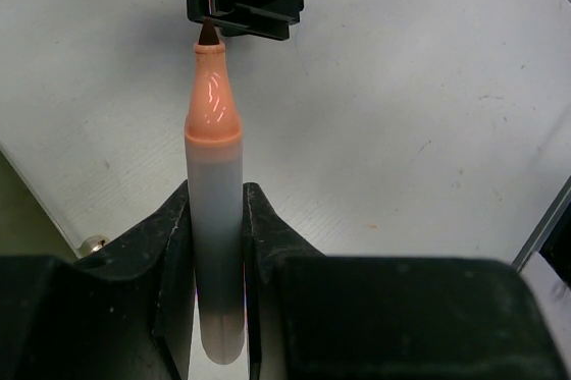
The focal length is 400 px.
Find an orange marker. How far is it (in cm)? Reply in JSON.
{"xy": [214, 129], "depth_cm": 10.0}
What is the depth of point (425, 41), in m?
0.465
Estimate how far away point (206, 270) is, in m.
0.103
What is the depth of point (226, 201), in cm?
10.6
